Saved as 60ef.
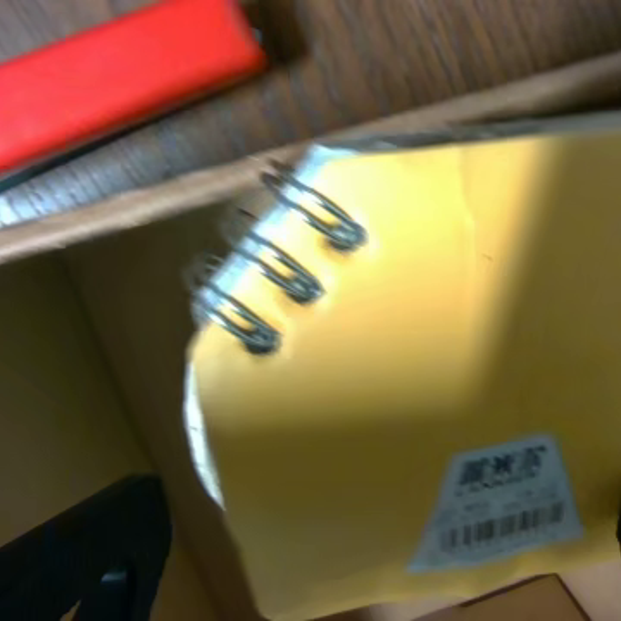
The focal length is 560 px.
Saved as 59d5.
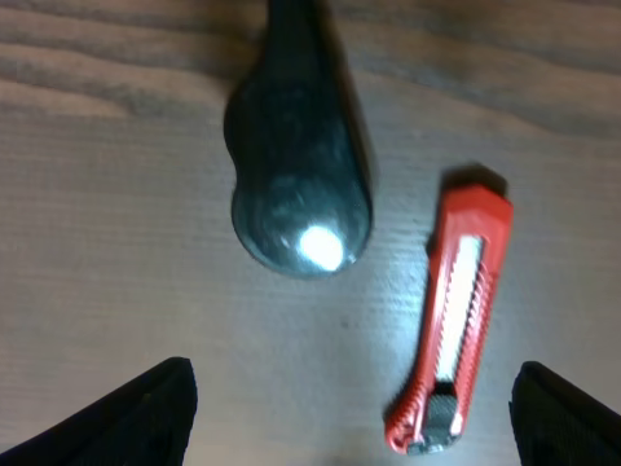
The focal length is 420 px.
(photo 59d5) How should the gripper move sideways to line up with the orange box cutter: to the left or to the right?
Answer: right
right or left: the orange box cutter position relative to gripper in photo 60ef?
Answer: left
